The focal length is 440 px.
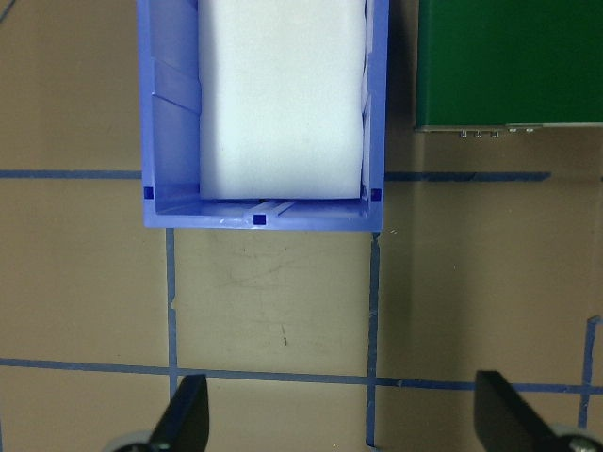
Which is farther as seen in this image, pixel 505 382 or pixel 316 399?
pixel 316 399

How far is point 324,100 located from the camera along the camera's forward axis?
444 millimetres

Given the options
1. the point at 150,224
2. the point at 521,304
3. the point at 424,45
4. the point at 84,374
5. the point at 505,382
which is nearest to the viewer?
the point at 505,382

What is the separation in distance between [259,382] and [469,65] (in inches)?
16.11

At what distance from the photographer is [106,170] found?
510 millimetres

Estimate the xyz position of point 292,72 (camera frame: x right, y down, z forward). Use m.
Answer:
(-0.013, -0.157, 0.444)

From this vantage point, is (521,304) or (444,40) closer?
(444,40)

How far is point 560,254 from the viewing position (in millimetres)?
468

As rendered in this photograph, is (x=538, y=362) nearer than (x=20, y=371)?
Yes

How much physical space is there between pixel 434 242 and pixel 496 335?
0.12 meters

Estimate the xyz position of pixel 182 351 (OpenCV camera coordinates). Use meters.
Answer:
(-0.148, 0.151, 0.526)

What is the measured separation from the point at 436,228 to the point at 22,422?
1.885 feet

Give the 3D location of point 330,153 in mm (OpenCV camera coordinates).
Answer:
(26, -75, 449)

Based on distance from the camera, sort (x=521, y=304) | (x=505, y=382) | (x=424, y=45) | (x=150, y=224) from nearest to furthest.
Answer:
1. (x=505, y=382)
2. (x=150, y=224)
3. (x=424, y=45)
4. (x=521, y=304)

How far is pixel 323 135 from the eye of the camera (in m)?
0.45

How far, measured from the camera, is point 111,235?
0.52 meters

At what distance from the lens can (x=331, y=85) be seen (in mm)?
442

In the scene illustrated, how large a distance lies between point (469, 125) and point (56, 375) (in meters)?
0.56

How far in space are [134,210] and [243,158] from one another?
0.16 m

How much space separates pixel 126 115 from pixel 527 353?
52.6cm

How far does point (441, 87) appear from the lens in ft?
1.30

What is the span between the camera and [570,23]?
0.38 m

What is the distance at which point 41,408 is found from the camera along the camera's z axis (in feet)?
1.82
